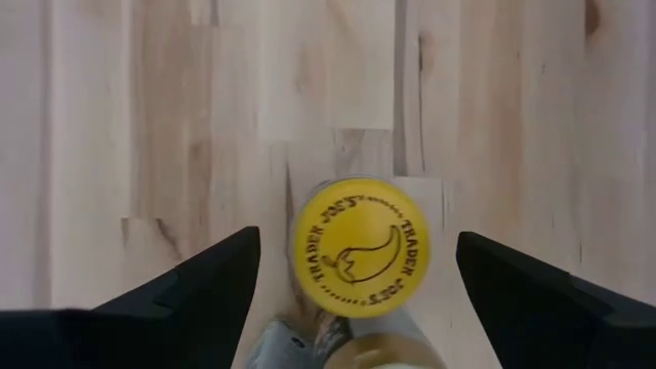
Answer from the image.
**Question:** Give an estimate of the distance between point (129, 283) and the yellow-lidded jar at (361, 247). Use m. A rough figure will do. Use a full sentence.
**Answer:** Point (129, 283) and the yellow-lidded jar at (361, 247) are 0.18m apart.

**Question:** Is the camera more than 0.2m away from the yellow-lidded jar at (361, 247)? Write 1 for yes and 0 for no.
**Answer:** 0

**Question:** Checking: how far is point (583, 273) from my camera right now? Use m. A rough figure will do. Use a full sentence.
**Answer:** The estimated depth of point (583, 273) from the camera is 0.23m.

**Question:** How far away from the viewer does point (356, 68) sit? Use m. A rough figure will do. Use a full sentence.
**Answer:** The camera sees point (356, 68) at a depth of 0.22m.

